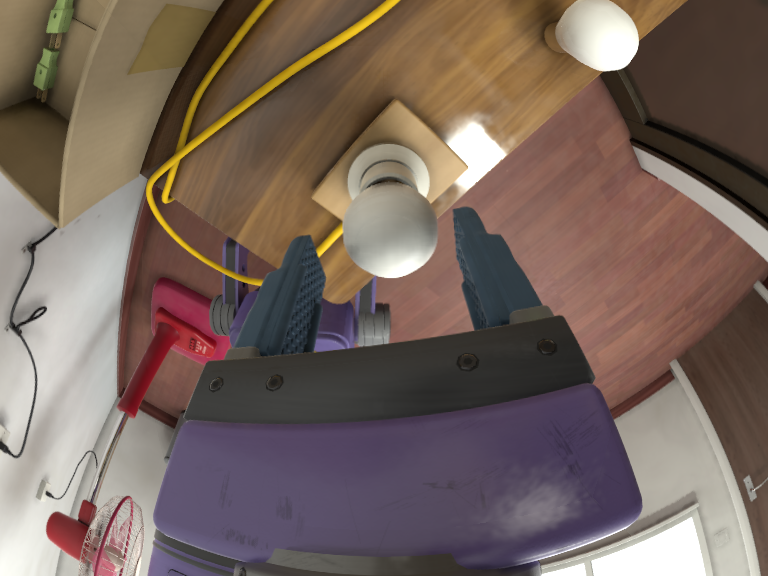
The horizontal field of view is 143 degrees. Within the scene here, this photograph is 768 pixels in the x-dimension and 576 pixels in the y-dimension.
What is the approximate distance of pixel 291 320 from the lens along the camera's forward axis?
0.366ft

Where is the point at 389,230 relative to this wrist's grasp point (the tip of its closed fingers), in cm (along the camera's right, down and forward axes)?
(0.2, -0.4, -1.7)

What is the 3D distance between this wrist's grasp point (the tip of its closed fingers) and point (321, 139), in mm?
122

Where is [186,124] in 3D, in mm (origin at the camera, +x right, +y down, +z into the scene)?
(-161, -133, 191)

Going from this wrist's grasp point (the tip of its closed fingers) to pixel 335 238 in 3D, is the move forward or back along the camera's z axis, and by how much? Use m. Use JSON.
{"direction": "forward", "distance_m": 0.106}

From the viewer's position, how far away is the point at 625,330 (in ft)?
3.592

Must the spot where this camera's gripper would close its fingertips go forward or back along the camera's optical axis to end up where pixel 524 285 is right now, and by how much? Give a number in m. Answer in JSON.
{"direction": "back", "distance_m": 0.064}

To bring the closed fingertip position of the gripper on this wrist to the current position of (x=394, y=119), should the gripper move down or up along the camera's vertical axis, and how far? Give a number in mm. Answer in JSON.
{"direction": "up", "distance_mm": 95}

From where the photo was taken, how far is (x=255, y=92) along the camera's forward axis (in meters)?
0.177

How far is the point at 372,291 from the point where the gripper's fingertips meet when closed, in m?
0.429

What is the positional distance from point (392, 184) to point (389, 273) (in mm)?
43

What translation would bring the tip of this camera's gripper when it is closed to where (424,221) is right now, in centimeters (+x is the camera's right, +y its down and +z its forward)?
(1.8, -0.9, -1.3)

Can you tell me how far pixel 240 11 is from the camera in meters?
0.144

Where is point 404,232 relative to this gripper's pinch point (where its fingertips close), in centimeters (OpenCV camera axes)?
(0.8, -0.3, -1.7)

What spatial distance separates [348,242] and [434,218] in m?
0.043

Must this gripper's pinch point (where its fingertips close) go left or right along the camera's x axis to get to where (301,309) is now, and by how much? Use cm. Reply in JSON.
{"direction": "left", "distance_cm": 3.4}

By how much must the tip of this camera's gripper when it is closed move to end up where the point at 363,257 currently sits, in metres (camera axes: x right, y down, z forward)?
(-0.010, 0.007, -0.007)

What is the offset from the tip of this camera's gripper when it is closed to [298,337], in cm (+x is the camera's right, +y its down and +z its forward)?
(-3.3, 4.0, -3.8)

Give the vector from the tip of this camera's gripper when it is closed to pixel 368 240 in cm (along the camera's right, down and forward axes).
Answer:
(-0.8, 0.0, -1.4)

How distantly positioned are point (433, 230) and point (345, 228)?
42 mm
